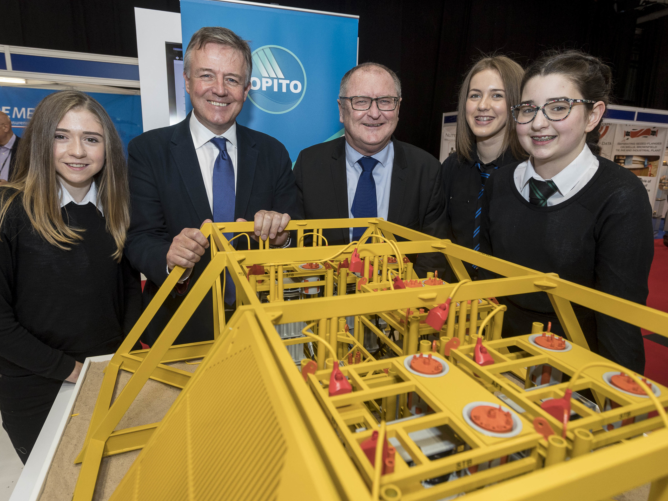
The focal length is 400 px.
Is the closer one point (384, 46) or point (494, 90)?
point (494, 90)

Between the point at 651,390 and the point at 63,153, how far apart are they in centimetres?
206

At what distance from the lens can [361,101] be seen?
2303 millimetres

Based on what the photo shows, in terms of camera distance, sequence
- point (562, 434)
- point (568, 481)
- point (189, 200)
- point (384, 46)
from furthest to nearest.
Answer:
point (384, 46) → point (189, 200) → point (562, 434) → point (568, 481)

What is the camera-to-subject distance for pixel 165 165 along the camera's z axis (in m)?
2.17

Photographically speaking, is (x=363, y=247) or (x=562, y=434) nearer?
(x=562, y=434)

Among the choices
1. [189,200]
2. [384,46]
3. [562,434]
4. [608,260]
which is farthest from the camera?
[384,46]

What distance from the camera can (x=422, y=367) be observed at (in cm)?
94

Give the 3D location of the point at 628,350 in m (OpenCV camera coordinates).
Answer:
(1.02, 0.35, 1.38)

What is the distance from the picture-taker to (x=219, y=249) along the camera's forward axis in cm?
180

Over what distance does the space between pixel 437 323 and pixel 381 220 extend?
3.97 ft

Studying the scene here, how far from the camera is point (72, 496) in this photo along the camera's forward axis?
1.19 metres

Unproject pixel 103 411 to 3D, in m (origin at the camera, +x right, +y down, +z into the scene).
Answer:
(-0.87, 0.61, 1.52)

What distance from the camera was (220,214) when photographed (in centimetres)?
227

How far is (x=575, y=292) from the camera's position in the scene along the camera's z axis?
3.72ft

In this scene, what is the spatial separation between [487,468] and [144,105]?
319 cm

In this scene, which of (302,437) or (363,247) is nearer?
(302,437)

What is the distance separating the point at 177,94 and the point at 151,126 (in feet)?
1.05

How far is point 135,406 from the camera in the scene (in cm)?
163

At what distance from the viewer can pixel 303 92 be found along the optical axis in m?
3.11

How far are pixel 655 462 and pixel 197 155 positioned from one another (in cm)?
225

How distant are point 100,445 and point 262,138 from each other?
178 centimetres

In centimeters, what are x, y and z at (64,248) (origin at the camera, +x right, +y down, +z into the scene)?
(-109, -1, 162)
